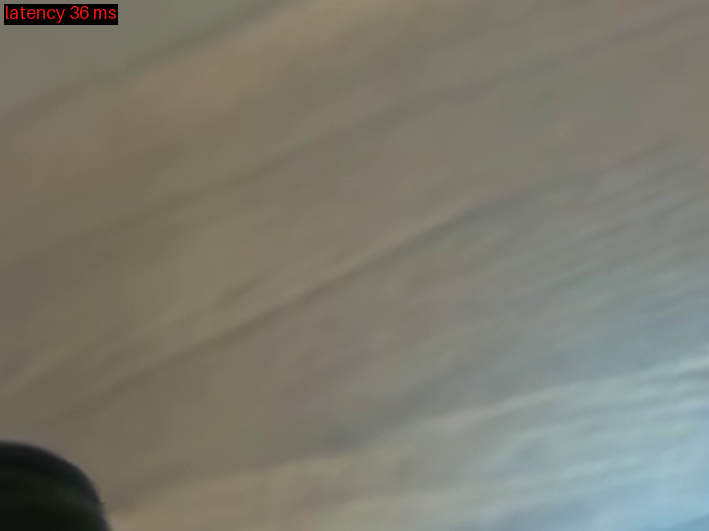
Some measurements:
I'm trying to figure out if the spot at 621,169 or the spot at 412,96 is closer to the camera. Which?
the spot at 621,169

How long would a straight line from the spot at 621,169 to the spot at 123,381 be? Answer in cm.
about 32.8 centimeters

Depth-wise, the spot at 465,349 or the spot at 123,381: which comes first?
the spot at 465,349

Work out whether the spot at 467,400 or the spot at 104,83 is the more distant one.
the spot at 104,83

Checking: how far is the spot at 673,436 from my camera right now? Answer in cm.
about 34.4 centimeters

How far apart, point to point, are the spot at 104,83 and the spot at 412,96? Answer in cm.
about 30.1 centimeters

